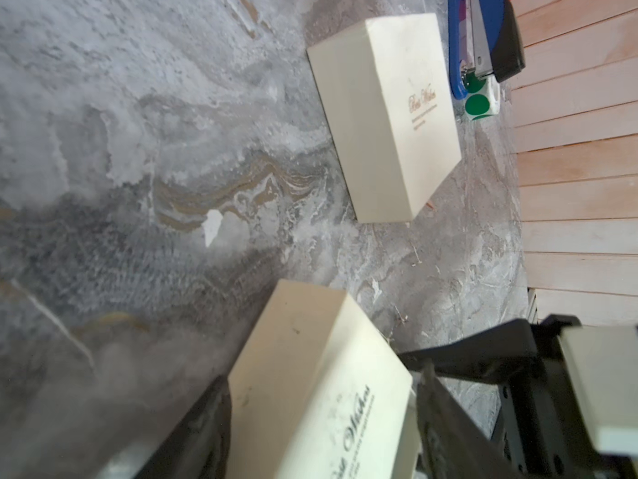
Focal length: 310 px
(1) Fingertips to the box at (379, 65), what's the distance, in centimetres? Tell me briefly.
Solution: About 12 centimetres straight-line.
